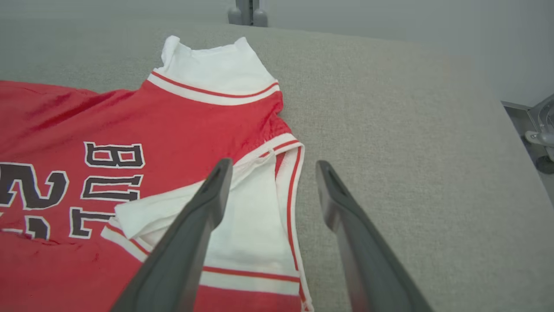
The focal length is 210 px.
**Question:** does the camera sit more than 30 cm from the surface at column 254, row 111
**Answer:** No

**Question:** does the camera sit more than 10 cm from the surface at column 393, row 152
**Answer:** Yes

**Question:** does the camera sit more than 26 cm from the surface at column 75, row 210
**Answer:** No

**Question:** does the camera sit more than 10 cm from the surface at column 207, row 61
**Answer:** Yes

